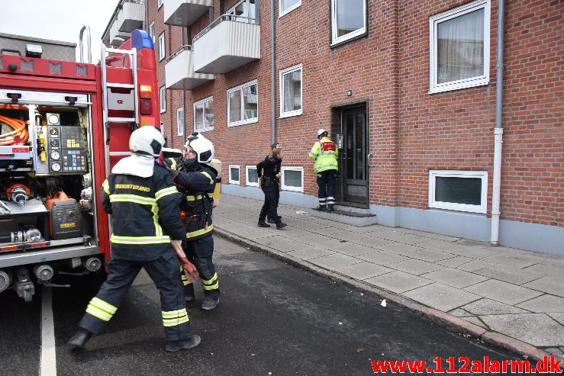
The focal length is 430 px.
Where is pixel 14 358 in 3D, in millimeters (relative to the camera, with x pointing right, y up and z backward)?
(-2164, -1375, -3465)

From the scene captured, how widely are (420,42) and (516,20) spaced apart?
1.80 m

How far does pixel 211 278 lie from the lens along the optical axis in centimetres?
457

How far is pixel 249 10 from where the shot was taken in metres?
14.0

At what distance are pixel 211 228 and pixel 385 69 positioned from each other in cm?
563

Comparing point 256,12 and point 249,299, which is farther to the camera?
point 256,12

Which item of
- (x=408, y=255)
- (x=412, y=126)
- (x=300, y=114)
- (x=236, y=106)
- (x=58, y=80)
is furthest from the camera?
(x=236, y=106)

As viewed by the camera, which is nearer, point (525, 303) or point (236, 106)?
point (525, 303)

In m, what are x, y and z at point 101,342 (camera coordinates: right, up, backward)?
(-1.58, -1.35, -3.77)

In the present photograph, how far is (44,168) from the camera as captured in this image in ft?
14.4

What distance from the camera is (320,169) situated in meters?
9.73

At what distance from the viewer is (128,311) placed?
14.8 feet

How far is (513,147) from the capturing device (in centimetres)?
659

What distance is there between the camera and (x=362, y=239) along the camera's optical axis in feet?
25.1

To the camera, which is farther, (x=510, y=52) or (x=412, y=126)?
(x=412, y=126)

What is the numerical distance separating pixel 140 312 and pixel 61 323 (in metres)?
0.73

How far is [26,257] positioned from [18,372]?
1.08 m

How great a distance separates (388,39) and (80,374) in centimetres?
773

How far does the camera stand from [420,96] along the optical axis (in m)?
8.02

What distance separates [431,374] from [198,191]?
2643 millimetres

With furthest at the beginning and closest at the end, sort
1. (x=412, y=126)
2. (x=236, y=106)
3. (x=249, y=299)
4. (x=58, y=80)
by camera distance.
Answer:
(x=236, y=106), (x=412, y=126), (x=249, y=299), (x=58, y=80)

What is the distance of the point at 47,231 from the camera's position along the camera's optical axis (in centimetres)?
427

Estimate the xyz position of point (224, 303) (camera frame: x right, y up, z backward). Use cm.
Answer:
(-64, -129, -477)
